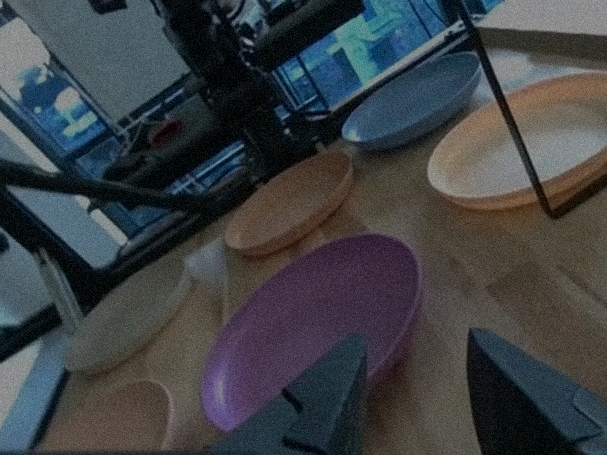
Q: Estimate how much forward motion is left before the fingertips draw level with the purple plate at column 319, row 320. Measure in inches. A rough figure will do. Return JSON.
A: {"estimate_in": 10}
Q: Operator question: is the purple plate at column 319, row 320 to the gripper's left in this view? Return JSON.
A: {"estimate": true}
